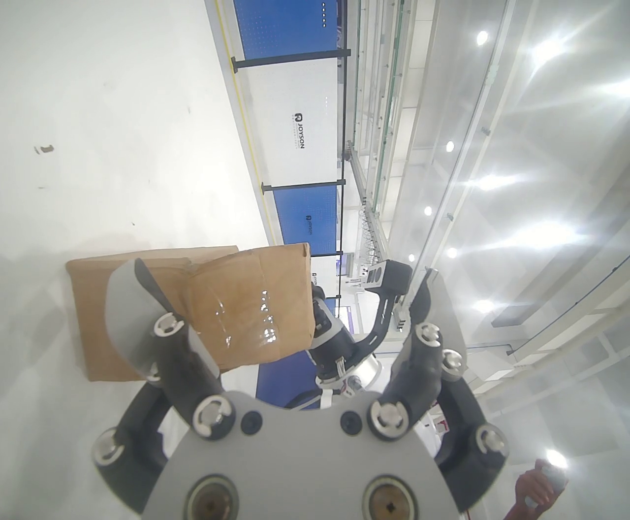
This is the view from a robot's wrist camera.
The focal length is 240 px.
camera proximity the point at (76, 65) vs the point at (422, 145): the point at (76, 65)
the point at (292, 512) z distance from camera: 0.04 m
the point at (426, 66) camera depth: 4.30 m
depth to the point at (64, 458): 0.12 m
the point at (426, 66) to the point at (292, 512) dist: 6.14 m
